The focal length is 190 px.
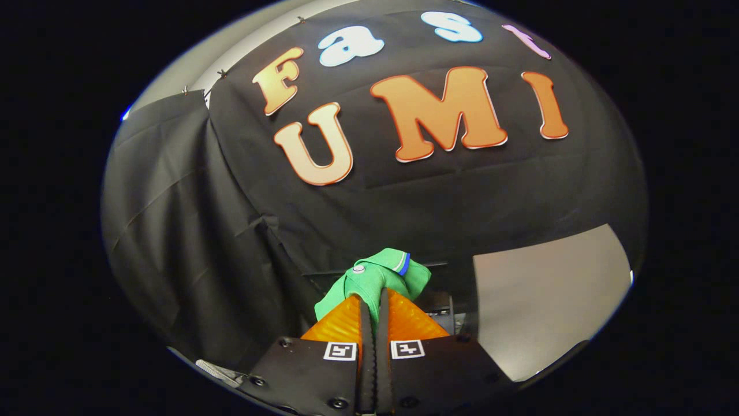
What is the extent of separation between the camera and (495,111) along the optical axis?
1.224ft

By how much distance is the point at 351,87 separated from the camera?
43.9cm

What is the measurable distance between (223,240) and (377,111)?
0.820 meters

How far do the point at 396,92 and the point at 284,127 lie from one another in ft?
1.373

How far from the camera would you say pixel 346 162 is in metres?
0.585

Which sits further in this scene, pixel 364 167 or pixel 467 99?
pixel 364 167

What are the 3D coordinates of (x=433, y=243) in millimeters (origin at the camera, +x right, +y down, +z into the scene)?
(227, 143, 689)

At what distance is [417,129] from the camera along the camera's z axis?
47.1 cm

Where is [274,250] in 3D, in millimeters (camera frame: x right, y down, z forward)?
(-482, 215, 782)

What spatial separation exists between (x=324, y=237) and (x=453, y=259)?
575 mm

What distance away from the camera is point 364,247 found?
30.99 inches

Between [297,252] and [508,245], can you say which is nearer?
[508,245]

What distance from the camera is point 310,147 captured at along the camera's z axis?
1.921 ft

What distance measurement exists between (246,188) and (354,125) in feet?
1.949

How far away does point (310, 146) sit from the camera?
584 millimetres

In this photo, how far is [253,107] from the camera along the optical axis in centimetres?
52.7

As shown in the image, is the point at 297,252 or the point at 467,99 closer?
the point at 467,99

